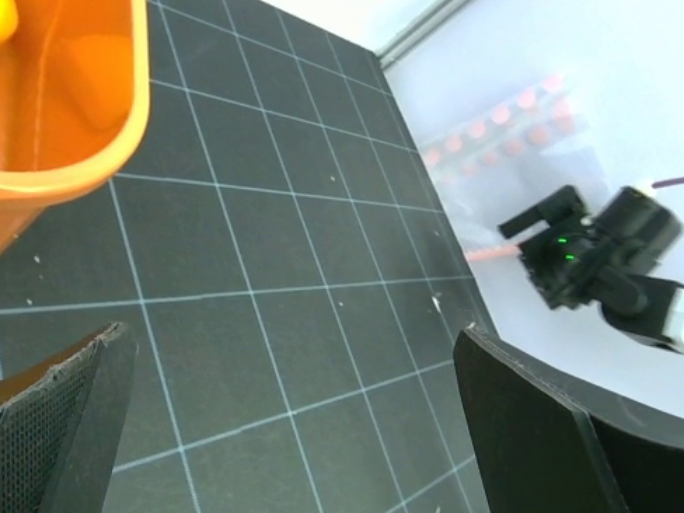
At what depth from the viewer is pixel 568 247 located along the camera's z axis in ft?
2.00

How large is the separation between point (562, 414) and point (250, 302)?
0.40 m

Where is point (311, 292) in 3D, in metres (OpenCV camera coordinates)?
(-0.030, 0.035, 0.540)

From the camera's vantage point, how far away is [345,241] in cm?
62.4

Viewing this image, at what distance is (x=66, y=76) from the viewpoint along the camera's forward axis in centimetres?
31.4

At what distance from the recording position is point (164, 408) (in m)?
0.37

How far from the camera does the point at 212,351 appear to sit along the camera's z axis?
419 mm

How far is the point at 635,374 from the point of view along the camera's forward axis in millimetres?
764

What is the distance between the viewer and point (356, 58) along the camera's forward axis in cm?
87.8

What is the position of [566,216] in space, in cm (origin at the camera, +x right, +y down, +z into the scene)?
(27.1, -4.8, 68.4)

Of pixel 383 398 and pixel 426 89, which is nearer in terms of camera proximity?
pixel 383 398

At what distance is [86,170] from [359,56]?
0.76m

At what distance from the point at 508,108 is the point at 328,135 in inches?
12.76

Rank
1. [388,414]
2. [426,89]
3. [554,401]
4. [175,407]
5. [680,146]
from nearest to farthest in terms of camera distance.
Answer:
[554,401] → [175,407] → [388,414] → [680,146] → [426,89]

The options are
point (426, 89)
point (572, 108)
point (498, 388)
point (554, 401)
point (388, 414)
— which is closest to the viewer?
point (554, 401)

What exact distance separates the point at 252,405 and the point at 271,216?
198mm

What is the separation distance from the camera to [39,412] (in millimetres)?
91

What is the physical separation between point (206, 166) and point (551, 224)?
0.42 metres

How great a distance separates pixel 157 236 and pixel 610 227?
1.470 ft

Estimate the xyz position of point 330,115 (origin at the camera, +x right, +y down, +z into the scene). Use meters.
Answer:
(-0.017, -0.185, 0.730)

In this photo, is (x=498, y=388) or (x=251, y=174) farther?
(x=251, y=174)

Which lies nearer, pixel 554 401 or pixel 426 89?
pixel 554 401

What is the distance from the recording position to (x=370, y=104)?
0.84 metres
